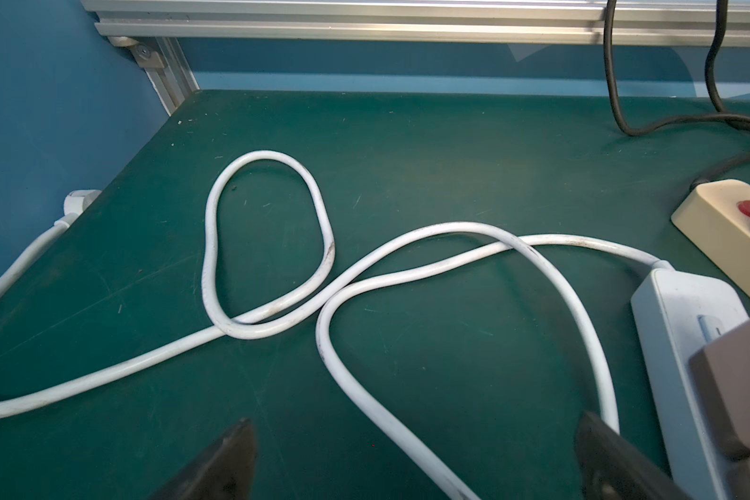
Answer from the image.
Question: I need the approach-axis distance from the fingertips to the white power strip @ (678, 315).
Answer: 6.5 cm

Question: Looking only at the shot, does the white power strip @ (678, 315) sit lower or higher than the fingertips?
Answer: higher

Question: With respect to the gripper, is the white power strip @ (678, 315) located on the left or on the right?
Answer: right

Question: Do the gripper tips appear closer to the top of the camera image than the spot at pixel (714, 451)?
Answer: yes

